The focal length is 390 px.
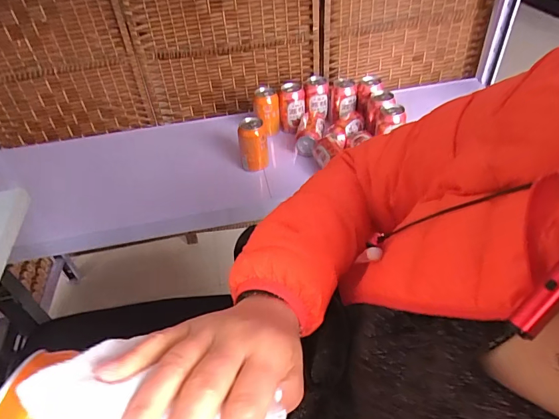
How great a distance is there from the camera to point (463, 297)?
0.23 m

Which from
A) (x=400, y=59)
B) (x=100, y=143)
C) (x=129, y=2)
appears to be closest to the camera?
(x=129, y=2)

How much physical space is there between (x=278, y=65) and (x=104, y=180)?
0.62m

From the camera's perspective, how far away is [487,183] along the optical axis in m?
0.24

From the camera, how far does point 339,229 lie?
14.29 inches

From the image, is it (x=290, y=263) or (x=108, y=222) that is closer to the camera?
(x=290, y=263)

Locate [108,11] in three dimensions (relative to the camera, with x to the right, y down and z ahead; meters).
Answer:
(-0.441, -0.510, 1.026)

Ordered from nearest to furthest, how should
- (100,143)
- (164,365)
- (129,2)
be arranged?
(164,365)
(129,2)
(100,143)

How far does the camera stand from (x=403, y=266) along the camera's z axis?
27.8 centimetres

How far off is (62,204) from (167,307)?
0.74 meters

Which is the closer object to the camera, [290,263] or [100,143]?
[290,263]

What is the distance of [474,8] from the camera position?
121.4 centimetres

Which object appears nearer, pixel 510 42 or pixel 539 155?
pixel 539 155

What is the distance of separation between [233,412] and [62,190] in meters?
1.15

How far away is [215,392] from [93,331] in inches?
17.84

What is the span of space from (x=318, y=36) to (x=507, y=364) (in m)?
1.10

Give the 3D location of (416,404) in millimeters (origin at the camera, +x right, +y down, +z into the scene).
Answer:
(83, 118, 237)

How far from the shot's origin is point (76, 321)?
1.842 ft

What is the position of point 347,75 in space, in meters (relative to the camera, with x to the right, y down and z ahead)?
(0.208, -0.411, 1.227)

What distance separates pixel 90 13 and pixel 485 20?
3.783ft

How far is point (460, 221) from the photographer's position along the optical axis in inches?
9.73

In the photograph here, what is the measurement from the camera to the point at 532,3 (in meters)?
1.15

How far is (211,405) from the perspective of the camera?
0.19m
